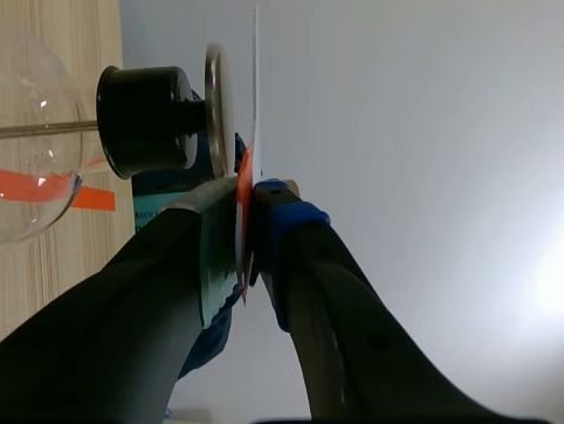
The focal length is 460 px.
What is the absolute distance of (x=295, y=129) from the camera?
1075 millimetres

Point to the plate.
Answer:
[256,83]

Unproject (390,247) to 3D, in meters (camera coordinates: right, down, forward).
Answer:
(0.321, 0.105, 1.359)

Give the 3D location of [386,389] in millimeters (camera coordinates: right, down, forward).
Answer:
(13, 23, 59)

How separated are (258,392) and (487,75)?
147.5 centimetres

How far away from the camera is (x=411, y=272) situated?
1.442 meters

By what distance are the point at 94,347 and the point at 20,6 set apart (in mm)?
341

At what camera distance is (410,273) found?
1.446 m

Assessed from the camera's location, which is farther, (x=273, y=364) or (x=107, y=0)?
(x=273, y=364)

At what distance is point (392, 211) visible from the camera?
126.0 cm

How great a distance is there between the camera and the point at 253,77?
986mm

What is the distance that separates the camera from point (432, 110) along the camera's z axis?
3.468ft

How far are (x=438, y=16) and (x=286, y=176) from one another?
19.90 inches

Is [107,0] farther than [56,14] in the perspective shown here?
Yes

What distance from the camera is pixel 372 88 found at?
1015mm

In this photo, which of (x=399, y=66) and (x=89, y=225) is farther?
(x=399, y=66)

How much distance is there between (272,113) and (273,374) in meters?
1.134

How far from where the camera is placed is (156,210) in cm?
60.5
